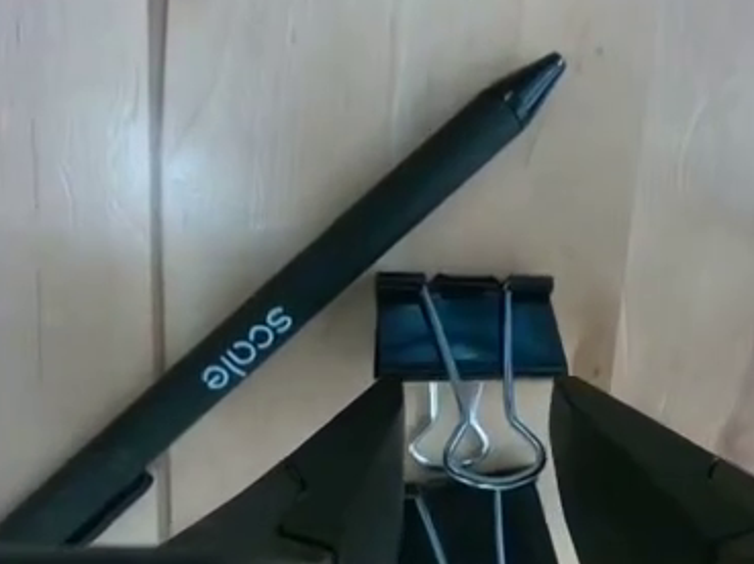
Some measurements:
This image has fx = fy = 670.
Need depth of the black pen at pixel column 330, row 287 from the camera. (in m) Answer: 0.113 metres
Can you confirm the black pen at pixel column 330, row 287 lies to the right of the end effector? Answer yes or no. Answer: No
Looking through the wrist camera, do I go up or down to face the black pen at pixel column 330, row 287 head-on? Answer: Up
